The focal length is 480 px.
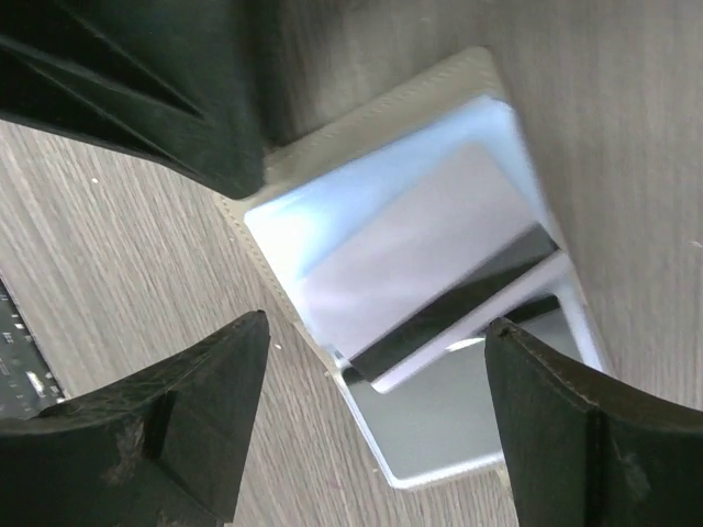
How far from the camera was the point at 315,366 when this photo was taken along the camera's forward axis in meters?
0.20

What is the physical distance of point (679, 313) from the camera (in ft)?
0.55

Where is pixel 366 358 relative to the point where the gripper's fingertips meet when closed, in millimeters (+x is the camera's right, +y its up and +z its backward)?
(-2, -16, -28)

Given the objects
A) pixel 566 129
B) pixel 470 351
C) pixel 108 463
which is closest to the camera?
pixel 108 463

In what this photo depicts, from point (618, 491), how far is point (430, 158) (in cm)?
11.0

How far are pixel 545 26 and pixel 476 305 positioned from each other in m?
0.09

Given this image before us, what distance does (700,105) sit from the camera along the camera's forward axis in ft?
0.46

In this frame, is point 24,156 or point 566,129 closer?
point 566,129

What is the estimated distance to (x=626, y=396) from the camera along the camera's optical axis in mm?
80

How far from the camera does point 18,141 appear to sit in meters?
0.18

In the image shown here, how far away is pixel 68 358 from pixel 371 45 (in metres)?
0.18

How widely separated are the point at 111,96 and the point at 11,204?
0.348 ft

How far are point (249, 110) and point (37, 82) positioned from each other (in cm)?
4.6

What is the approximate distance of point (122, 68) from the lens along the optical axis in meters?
0.11

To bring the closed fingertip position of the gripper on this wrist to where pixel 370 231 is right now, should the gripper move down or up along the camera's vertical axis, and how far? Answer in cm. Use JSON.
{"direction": "up", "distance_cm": 3.1}

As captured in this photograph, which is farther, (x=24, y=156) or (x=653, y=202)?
(x=24, y=156)

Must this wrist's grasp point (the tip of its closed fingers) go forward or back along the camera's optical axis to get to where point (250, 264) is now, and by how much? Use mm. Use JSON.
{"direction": "forward", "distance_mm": 37}

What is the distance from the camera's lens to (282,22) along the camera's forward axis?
15.1 cm

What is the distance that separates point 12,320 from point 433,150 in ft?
0.63

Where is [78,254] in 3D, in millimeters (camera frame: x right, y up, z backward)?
(-107, 4, -195)

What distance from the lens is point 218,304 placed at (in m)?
0.20

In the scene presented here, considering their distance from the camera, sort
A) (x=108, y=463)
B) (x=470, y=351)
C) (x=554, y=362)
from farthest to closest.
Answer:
(x=470, y=351)
(x=554, y=362)
(x=108, y=463)

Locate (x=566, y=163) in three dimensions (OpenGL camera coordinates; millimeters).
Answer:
(72, 34, -154)

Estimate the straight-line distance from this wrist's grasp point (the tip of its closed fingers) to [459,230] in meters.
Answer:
0.04

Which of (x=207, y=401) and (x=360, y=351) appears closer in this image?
(x=207, y=401)

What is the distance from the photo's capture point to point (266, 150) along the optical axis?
0.550ft

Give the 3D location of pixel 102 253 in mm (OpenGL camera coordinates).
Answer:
(-97, 4, -193)
